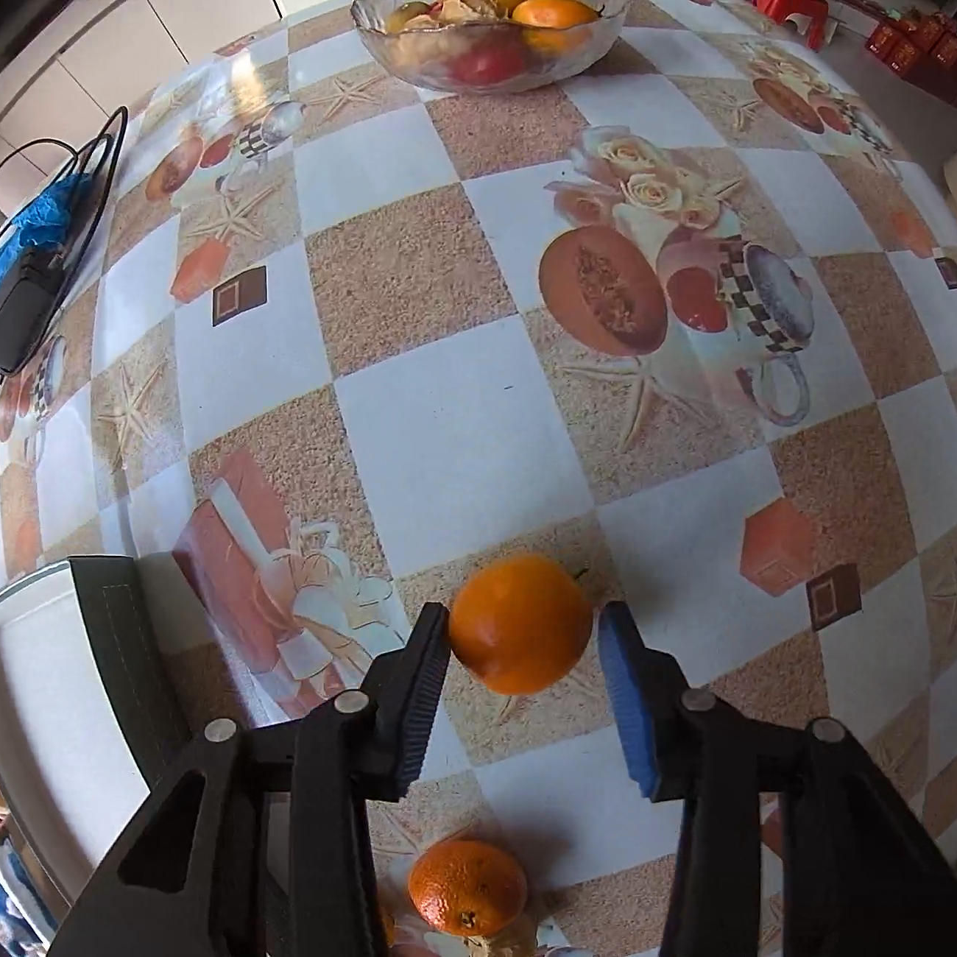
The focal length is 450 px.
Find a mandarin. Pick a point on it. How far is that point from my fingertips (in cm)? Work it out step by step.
Where the fingertips would meet: pixel (522, 620), depth ~ 13.1 cm
Mandarin: pixel (519, 626), depth ~ 10.0 cm
Ahead = object depth - fingertip depth = 10.0 - 13.1 = -3.1 cm
Right of the fingertips ~ -0.1 cm
Down from the fingertips ~ -0.7 cm
Total distance = sqrt(ahead**2 + right**2 + down**2) = sqrt((-3.1)**2 + (-0.1)**2 + (-0.7)**2) = 3.2 cm
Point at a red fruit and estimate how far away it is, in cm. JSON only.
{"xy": [690, 287], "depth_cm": 13.7}
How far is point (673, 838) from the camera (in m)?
0.12
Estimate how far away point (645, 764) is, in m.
0.07
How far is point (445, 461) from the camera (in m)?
0.13
